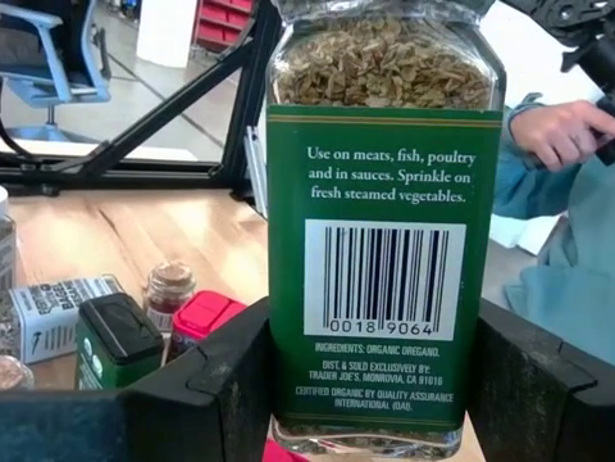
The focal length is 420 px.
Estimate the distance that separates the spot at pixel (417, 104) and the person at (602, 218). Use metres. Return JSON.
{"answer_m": 0.594}
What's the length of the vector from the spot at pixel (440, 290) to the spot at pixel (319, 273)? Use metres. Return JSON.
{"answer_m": 0.022}
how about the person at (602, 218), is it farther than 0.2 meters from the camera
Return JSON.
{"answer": true}
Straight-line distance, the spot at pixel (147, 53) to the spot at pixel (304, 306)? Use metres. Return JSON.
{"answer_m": 4.944}
